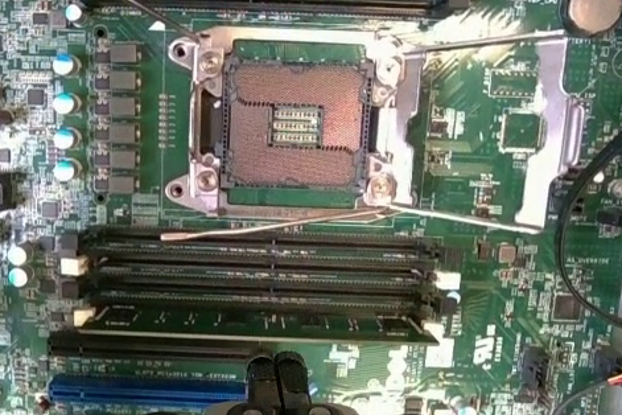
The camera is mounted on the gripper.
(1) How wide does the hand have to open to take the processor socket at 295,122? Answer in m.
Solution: My estimate is 0.057 metres.
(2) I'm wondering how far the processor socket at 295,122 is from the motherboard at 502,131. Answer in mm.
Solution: It's about 85 millimetres.
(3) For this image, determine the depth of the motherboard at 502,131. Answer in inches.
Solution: Depth: 8.3 inches.
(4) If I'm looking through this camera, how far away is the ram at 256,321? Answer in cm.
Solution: 20.7 centimetres or so.
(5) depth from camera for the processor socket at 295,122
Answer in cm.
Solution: 21.0 centimetres from the camera.
